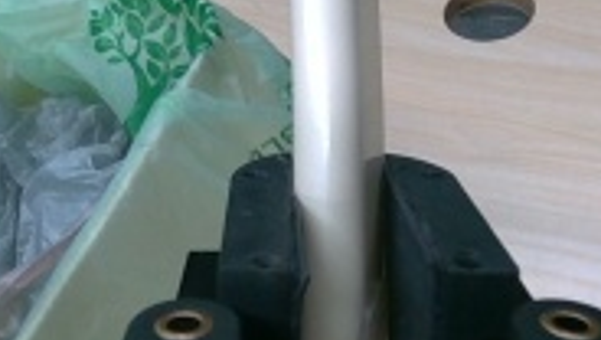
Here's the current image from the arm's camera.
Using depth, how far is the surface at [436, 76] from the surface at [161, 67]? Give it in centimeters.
19
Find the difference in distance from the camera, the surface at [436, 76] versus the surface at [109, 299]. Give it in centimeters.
20
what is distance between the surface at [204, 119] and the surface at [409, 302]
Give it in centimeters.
14
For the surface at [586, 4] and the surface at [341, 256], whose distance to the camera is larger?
surface at [586, 4]
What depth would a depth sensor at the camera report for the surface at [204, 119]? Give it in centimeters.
21
